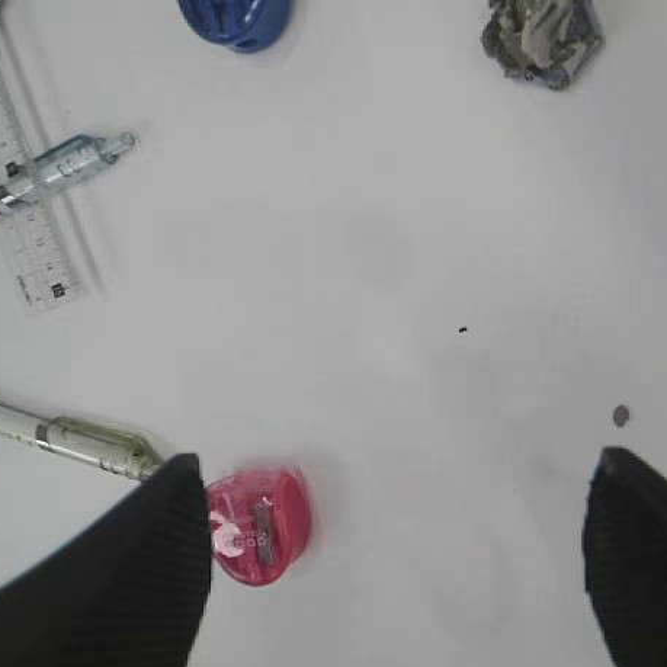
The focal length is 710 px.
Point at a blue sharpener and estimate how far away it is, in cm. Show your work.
Position in the image: (243, 25)
Edges: (192, 26), (284, 26)
Apparent size = 284 - 192 = 92 px
Actual size ≈ 3.0 cm
Depth = focal length * actual size / apparent size = 710 * 3.0 / 92 = 23.2 cm
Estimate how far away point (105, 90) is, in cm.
27.5
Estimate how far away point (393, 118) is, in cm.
24.3
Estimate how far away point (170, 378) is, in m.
0.287
